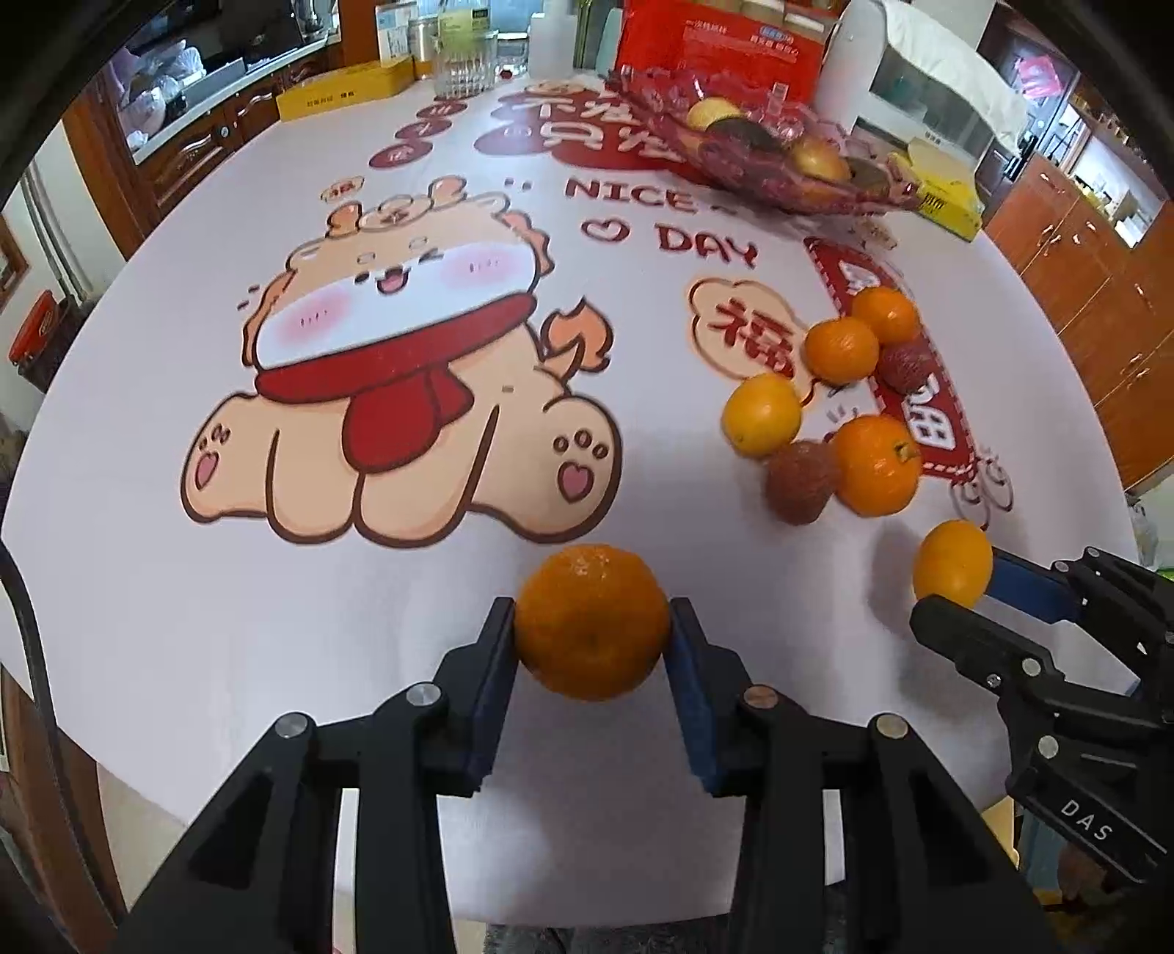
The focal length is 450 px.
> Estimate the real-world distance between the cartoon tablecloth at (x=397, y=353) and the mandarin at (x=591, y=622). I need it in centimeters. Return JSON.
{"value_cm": 15.6}
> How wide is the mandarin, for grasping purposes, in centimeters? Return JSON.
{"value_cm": 3.9}
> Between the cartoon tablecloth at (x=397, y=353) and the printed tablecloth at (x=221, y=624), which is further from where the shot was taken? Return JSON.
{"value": "cartoon tablecloth"}
